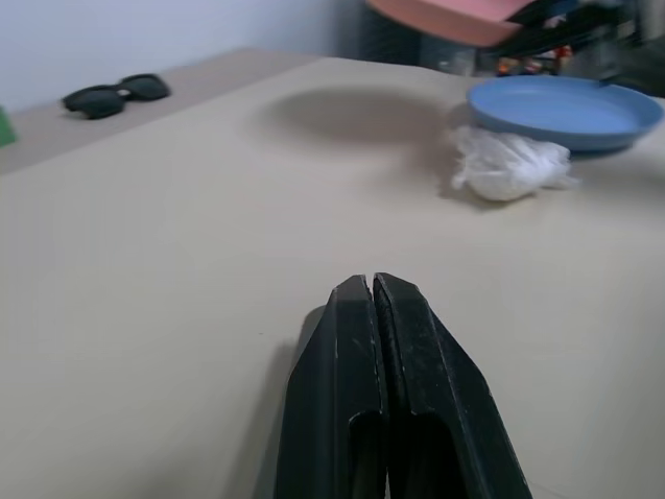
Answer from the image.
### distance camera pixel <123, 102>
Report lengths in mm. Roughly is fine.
555 millimeters.

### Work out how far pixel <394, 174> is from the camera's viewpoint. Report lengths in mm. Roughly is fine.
349 millimeters.

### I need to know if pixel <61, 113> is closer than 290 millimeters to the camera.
Nope.

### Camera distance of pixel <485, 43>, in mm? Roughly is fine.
324 millimeters.

